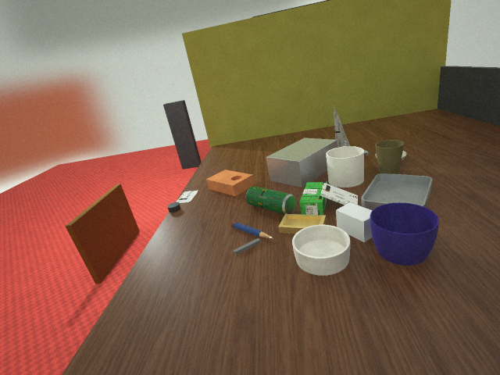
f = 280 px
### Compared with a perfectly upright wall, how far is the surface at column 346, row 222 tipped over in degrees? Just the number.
0

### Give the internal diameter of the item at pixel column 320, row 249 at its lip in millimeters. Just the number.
97

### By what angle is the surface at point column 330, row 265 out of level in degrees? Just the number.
86

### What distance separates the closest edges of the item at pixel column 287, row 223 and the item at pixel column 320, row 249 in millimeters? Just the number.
20

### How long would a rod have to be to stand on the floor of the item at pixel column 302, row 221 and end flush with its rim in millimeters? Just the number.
8

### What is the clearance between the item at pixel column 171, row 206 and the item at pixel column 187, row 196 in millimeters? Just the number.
24

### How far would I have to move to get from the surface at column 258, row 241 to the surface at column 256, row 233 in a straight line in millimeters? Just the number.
25

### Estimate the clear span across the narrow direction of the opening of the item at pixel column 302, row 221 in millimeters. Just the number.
41

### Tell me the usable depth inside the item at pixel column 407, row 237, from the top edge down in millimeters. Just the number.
68

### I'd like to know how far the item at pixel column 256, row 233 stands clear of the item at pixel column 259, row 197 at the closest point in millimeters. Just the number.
79

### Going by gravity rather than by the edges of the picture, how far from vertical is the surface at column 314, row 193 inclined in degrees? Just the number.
90

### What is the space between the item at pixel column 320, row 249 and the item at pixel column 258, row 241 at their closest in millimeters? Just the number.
90

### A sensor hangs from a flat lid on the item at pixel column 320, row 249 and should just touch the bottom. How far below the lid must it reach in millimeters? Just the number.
32

